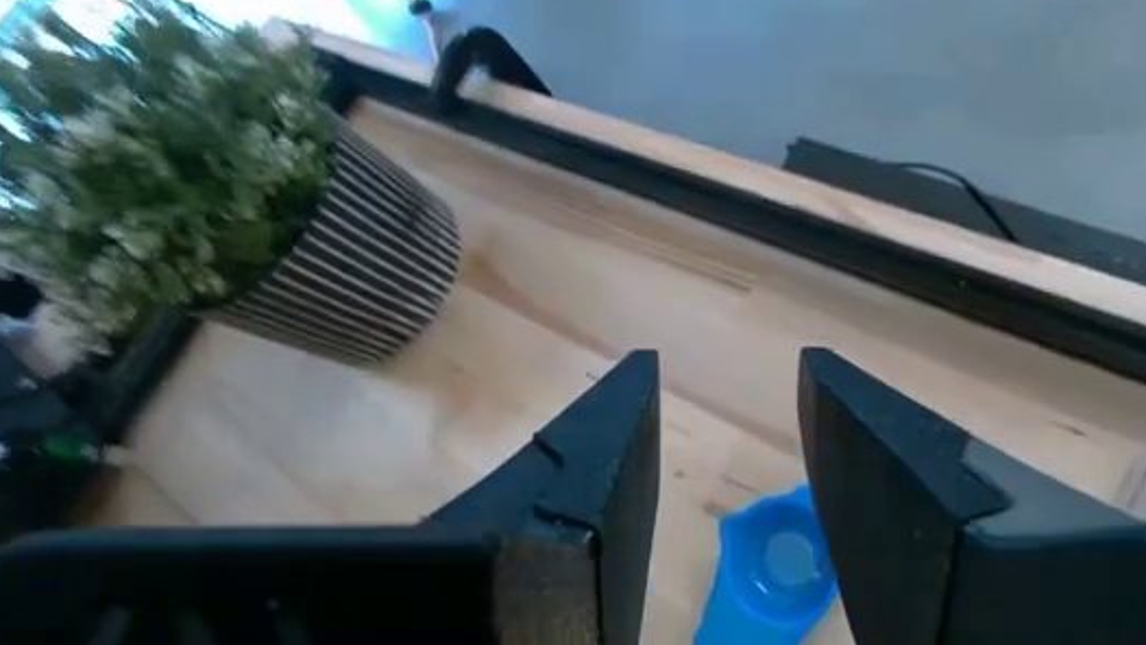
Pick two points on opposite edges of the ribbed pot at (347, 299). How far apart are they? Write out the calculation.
Real size ≈ 11.7 cm
Opposite edges: (296, 345), (417, 182)
Apparent size = sqrt((417 - 296)^2 + (345 - 182)^2) = 203 px
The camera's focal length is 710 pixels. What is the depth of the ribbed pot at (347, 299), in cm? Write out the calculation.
Distance = focal length * real size / apparent size = 710 * 11.7 / 203 = 40.9 cm
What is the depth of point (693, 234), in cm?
41.2
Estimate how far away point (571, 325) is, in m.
0.415
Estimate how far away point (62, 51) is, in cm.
28.5
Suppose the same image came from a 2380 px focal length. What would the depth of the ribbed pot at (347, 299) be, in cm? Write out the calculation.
Distance = focal length * real size / apparent size = 2380 * 11.7 / 203 = 137.2 cm
